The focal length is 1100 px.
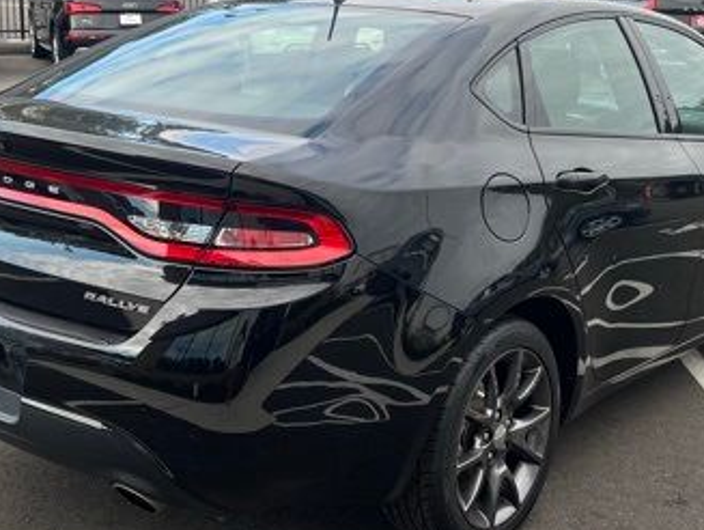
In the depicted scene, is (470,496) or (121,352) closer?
(121,352)

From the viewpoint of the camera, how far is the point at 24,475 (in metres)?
3.77

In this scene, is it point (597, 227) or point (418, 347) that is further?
point (597, 227)

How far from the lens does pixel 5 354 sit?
9.68 feet

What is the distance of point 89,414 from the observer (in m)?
2.81

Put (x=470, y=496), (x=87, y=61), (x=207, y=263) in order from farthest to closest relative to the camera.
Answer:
(x=87, y=61) → (x=470, y=496) → (x=207, y=263)

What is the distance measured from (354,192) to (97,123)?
80 centimetres

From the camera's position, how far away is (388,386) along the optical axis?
2.89 meters

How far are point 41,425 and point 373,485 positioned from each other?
900 millimetres

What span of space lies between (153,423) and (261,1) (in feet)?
6.73

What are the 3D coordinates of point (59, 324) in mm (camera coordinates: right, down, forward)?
(-769, 155, 2869)

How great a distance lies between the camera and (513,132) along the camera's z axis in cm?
336

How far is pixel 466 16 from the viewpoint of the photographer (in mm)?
3626

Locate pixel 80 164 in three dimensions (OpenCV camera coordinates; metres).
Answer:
(-0.71, -0.26, 2.84)

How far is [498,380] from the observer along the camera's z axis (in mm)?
3331

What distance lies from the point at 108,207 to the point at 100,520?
3.93ft

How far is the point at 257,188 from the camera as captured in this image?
2.68m

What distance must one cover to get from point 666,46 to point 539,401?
1.66 m

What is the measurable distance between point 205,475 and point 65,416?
41cm

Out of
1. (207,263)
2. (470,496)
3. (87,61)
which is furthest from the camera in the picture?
(87,61)

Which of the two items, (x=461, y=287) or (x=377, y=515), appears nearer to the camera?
(x=461, y=287)

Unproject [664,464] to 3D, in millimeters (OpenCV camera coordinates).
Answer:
(1132, 721, 4048)

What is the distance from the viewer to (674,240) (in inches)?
159
